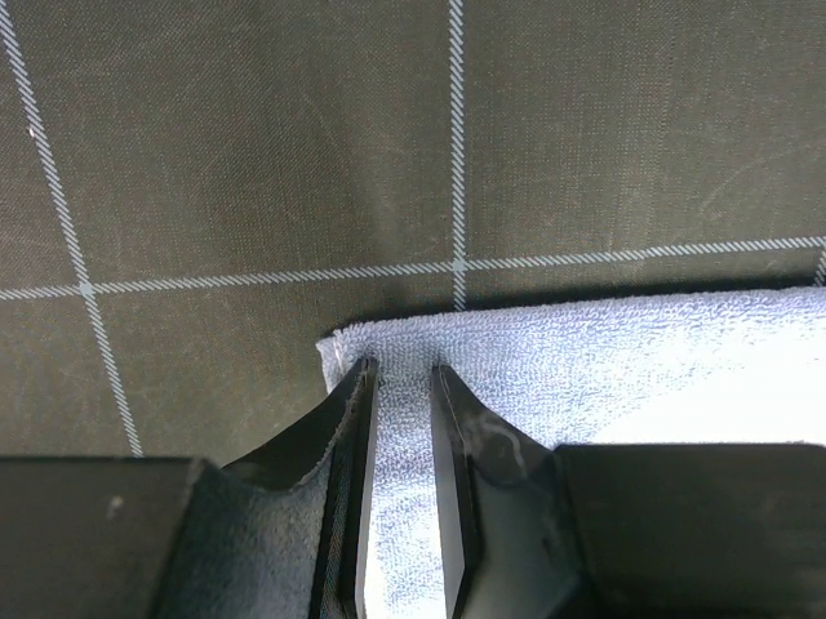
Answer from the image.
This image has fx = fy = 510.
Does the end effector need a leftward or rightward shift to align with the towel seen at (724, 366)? Right.
